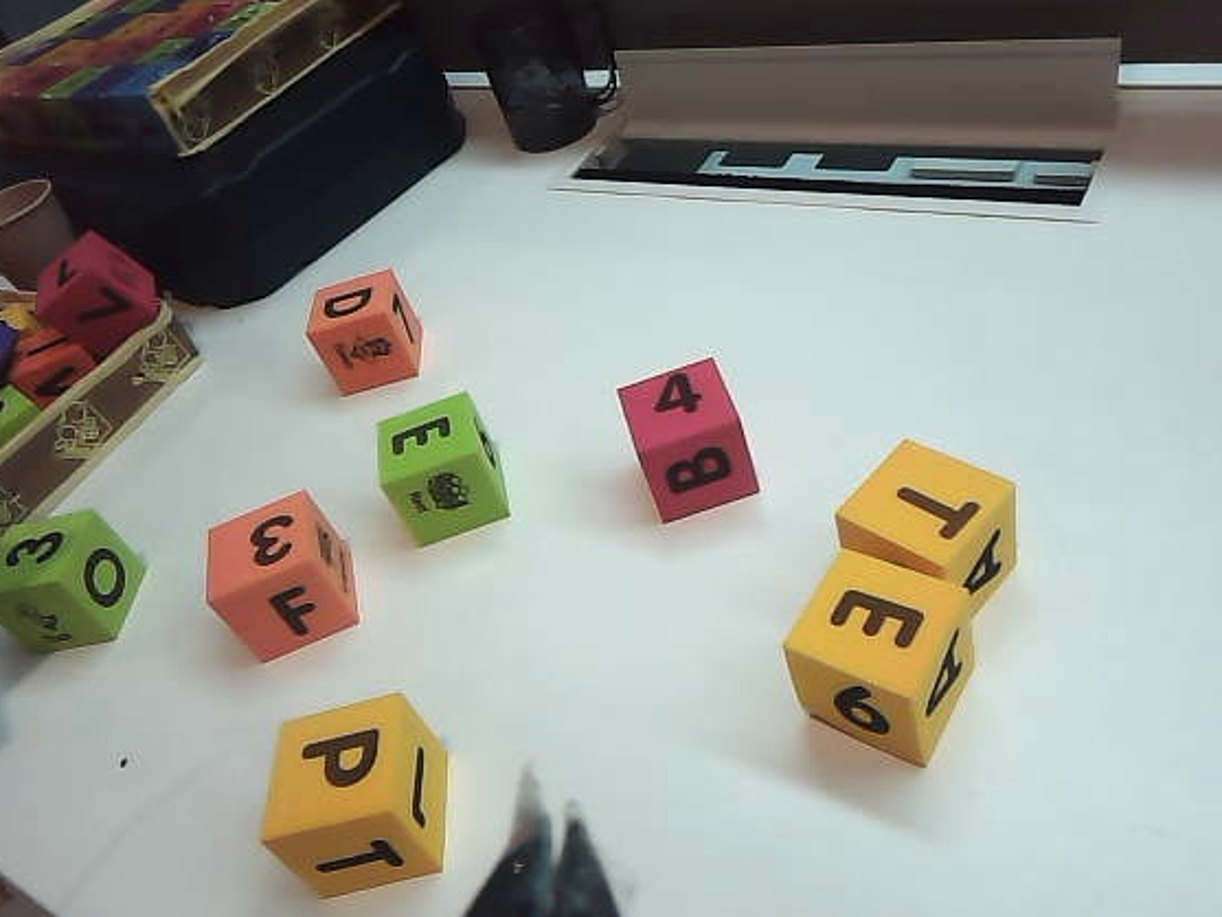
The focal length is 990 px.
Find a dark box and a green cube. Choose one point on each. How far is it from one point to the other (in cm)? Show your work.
Dark box: at (264, 189), depth ≈ 73.0 cm
Green cube: at (60, 578), depth ≈ 49.9 cm
Difference in the image plane ≈ 25.3 cm
Depth difference = 73.0 − 49.9 = 23.1 cm
Total distance = √(difference in the image plane² + depth difference²) = √(25.3² + 23.1²) = 34.3 cm
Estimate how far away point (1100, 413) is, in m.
0.468
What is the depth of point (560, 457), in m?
0.543
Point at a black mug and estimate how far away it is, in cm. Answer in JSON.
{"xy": [542, 71], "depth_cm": 78.6}
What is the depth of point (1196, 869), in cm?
32.2
